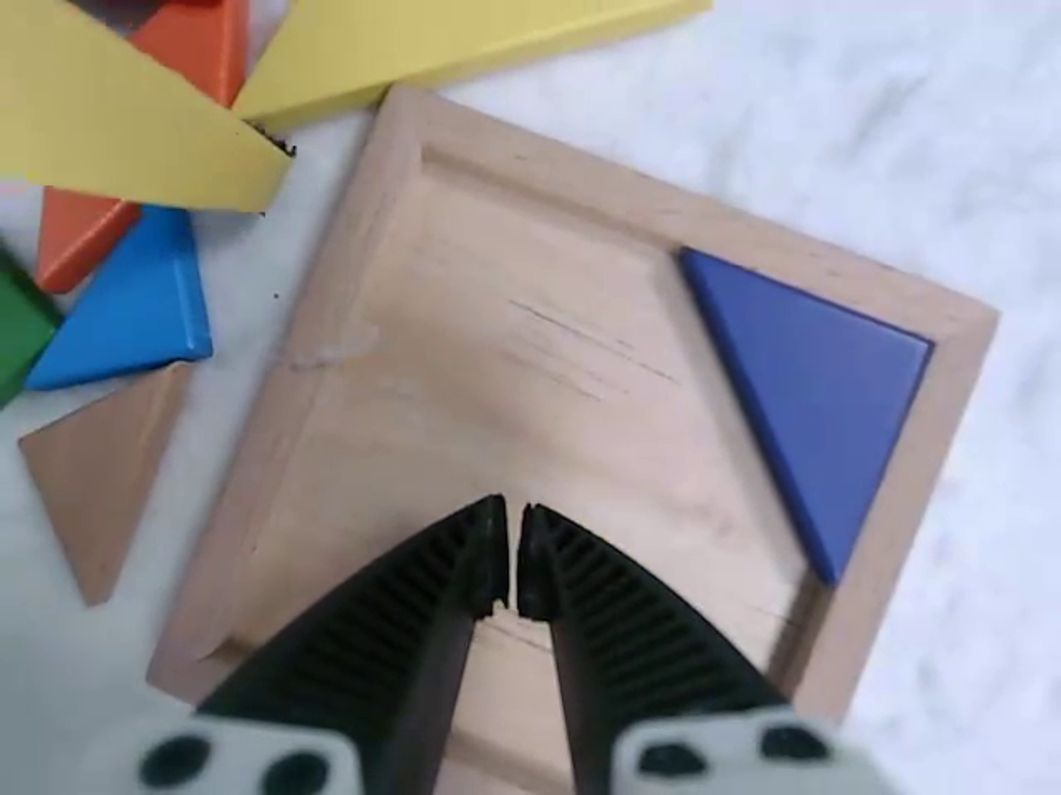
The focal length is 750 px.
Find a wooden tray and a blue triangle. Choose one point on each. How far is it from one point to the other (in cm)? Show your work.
Wooden tray: pixel (494, 335), depth: about 14.1 cm
Blue triangle: pixel (826, 376), depth: about 13.5 cm
Gap across the image: about 6.1 cm
Depth gap = 14.1 - 13.5 = 0.6 cm
Distance = sqrt(gap across the image^2 + depth gap^2) = sqrt(6.1^2 + 0.6^2) = 6.1 cm
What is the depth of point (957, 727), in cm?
13.9
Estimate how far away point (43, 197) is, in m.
0.14
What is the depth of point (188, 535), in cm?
14.2
